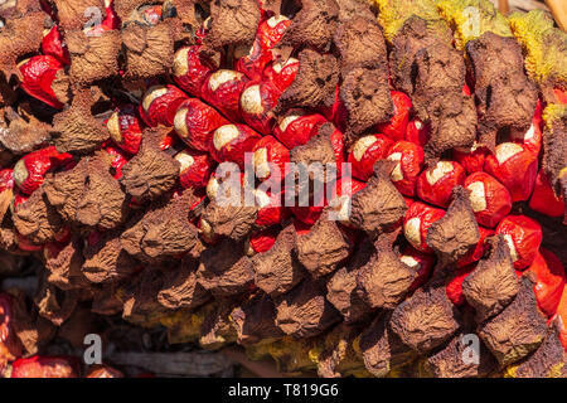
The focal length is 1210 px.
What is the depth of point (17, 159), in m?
0.617
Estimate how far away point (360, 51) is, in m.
0.536
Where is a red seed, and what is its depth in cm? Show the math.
Position in the image: (513, 169)
Edge pixels: (499, 144), (528, 197)
Apparent span = sqrt((528 - 499)^2 + (197 - 144)^2) = 60 px
Physical span ≈ 2.6 cm
Depth = focal length * physical span / apparent span = 1210 * 2.6 / 60 = 52.4 cm
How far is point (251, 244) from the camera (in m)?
0.562
